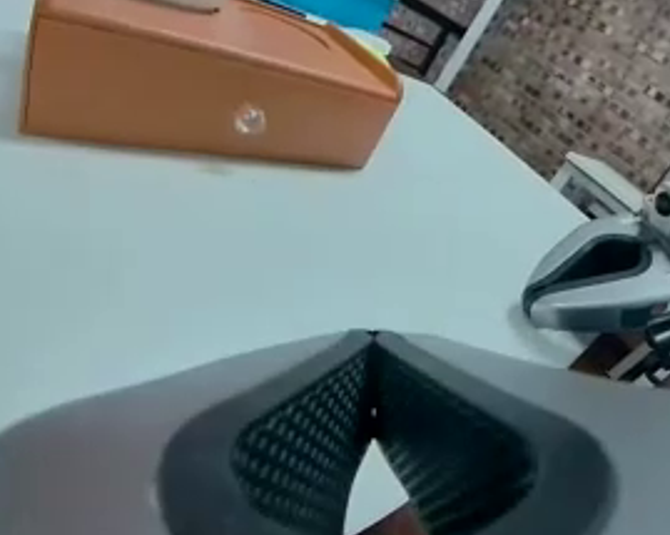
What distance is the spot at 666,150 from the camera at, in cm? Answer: 136.5cm from the camera.
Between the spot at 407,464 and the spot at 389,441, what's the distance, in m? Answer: It comes to 0.009m.
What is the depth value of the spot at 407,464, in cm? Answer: About 10.8cm.
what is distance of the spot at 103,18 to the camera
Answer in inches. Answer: Close to 5.2in.
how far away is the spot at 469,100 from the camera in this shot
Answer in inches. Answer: Around 82.0in.
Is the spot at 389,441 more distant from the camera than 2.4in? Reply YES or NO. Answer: YES
